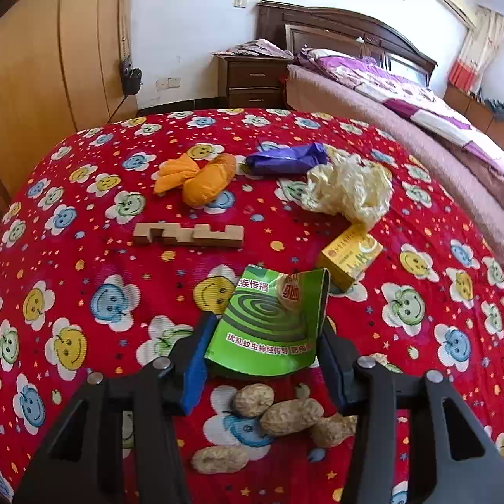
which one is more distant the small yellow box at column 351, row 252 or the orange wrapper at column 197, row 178 the orange wrapper
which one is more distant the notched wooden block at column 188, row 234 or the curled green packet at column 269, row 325 the notched wooden block
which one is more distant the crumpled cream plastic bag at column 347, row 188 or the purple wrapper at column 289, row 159 the purple wrapper
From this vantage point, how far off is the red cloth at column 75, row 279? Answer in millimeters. roughly 127 millimeters
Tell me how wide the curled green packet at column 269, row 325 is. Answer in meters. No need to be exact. roughly 0.05 meters
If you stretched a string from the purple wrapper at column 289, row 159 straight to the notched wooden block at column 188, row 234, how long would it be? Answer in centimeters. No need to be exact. roughly 11 centimeters
